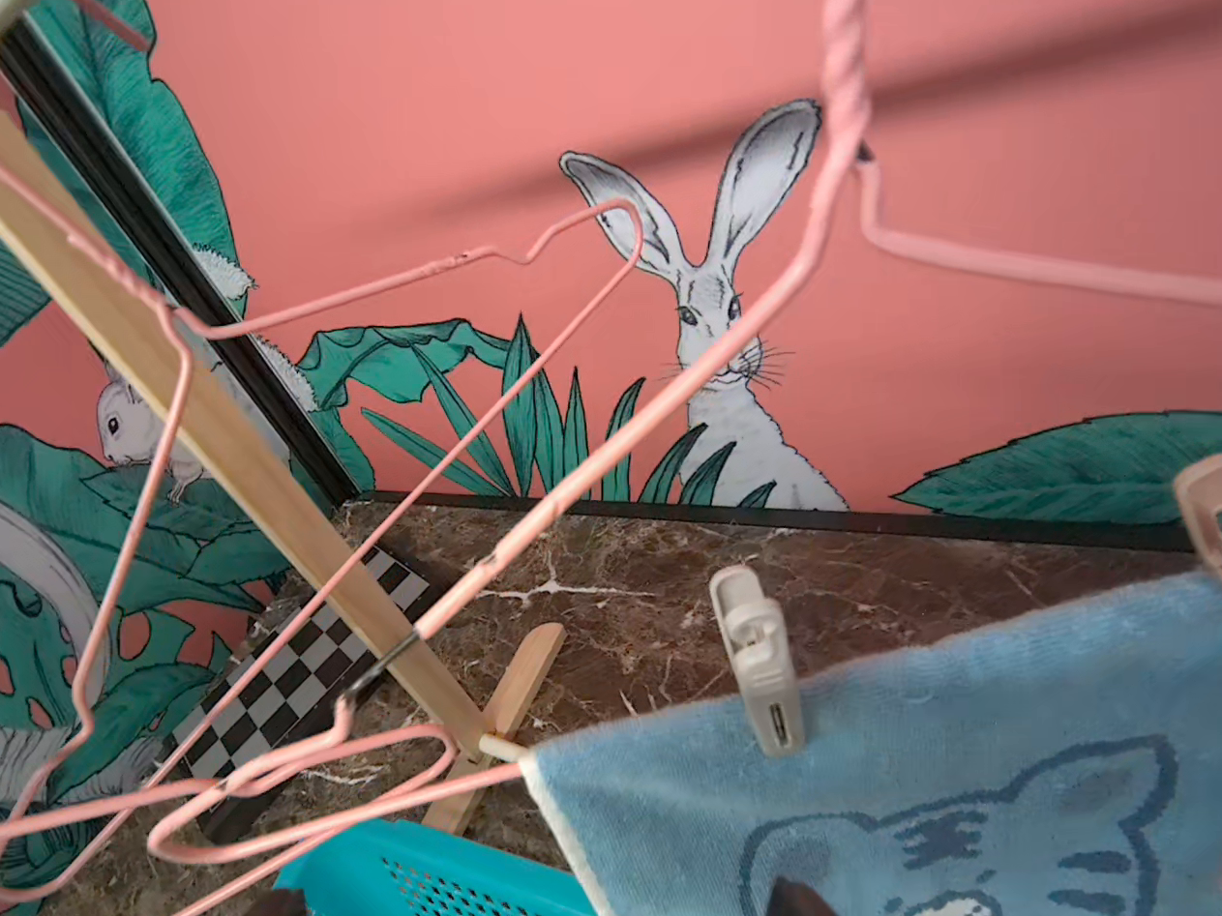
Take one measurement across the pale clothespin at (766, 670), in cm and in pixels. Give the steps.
Actual size ≈ 5.3 cm
Opposite edges: (733, 566), (792, 752)
Size in the image = √((792 - 733)² + (752 - 566)²) = 195 px
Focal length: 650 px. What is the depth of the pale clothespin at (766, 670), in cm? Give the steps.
Depth = focal length × actual size / size in the image = 650 × 5.3 / 195 = 17.7 cm
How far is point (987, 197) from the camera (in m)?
0.353
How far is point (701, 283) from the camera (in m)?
0.458
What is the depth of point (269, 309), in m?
0.691
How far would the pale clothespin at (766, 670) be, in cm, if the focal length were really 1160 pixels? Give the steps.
Depth = focal length × actual size / size in the image = 1160 × 5.3 / 195 = 31.5 cm
